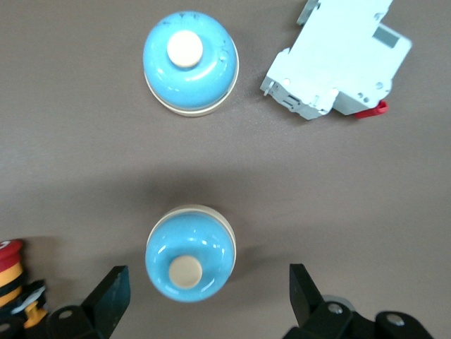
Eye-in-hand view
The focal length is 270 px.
Question: To move the view from the blue bell over to the white breaker, should the frame pan right or left?
Answer: Right

Question: If the gripper drifted off the blue bell and ended up over the white breaker, which way did it drift, left or right?
Answer: Right

